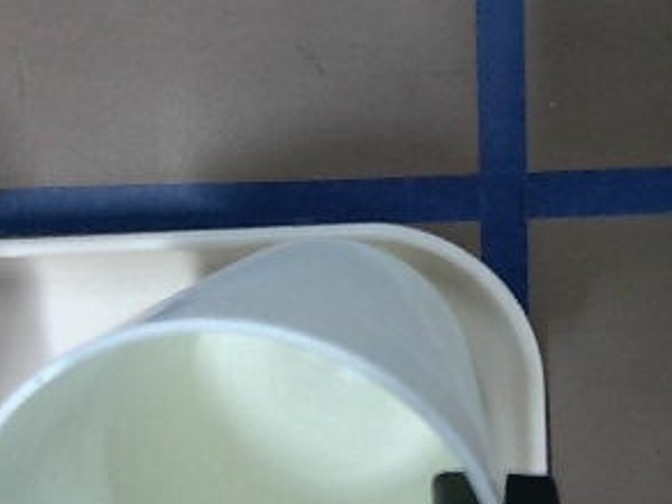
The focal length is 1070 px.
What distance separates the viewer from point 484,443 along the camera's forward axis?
0.533 ft

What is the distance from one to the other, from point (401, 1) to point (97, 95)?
66 mm

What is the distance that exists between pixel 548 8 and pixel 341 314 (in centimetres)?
8.3

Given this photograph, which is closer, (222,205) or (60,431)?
(60,431)

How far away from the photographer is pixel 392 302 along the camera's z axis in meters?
0.189

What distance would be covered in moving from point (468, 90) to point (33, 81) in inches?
3.55

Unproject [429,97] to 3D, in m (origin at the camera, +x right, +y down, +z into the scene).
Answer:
(0.019, -0.032, 0.217)

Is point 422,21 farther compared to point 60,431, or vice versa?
point 422,21

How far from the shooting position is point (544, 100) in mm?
215

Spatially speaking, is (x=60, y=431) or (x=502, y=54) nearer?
(x=60, y=431)

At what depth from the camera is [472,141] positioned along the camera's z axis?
0.717 ft

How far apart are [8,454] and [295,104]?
0.088 metres

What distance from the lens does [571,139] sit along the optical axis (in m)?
0.216

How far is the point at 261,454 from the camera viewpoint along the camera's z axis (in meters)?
0.229

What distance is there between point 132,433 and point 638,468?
107 millimetres

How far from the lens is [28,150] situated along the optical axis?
22.9 cm

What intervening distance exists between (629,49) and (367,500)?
0.352ft

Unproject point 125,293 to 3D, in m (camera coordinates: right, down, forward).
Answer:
(-0.044, 0.008, 0.232)

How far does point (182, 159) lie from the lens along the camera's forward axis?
226mm

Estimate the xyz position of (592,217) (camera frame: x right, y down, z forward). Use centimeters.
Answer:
(5.4, -0.7, 22.0)

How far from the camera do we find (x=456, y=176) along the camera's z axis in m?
0.221
